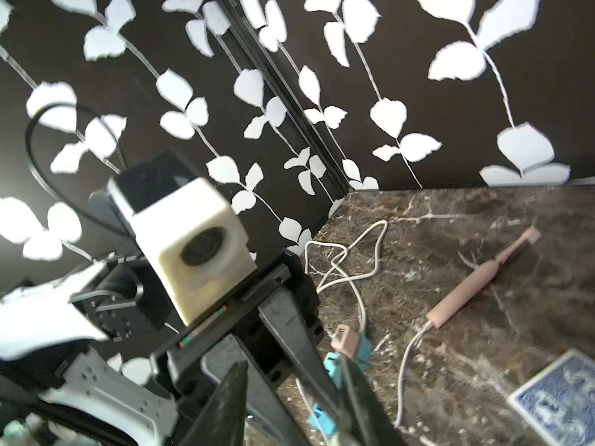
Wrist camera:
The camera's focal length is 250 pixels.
Looking through the camera, the surface at <238, 427> is about 8 cm away.
Looking through the camera, the surface at <257, 113> is about 80 cm away.
Looking through the camera, the surface at <553, 309> is about 34 cm away.
Looking through the camera, the surface at <160, 64> is about 66 cm away.
